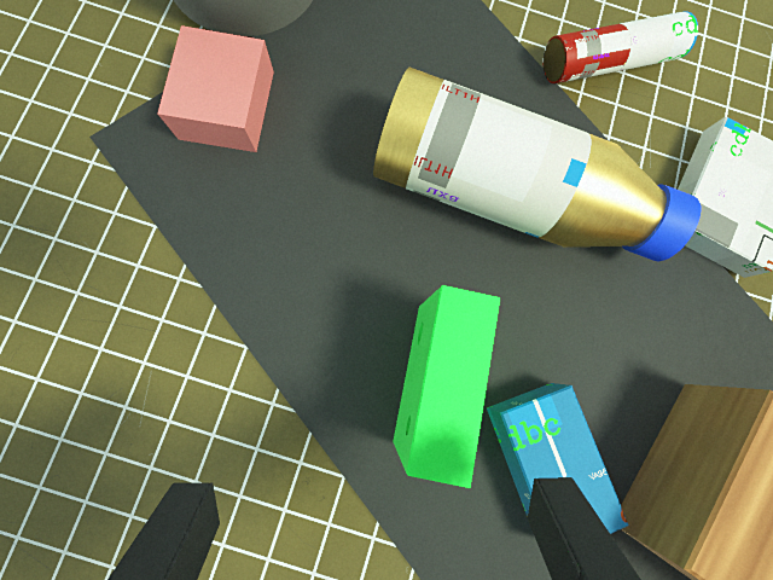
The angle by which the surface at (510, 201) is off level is 61 degrees.
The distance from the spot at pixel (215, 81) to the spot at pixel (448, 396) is 0.163 metres.
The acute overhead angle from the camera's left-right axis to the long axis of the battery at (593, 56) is 15 degrees.
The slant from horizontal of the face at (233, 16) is 81 degrees.
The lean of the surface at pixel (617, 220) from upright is 43 degrees.
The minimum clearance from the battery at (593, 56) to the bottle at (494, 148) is 0.040 metres.
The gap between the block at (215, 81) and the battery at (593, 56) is 0.136 metres.
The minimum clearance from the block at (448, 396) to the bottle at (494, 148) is 0.040 metres.
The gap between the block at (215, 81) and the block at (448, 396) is 0.106 metres.
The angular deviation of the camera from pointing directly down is 11 degrees.
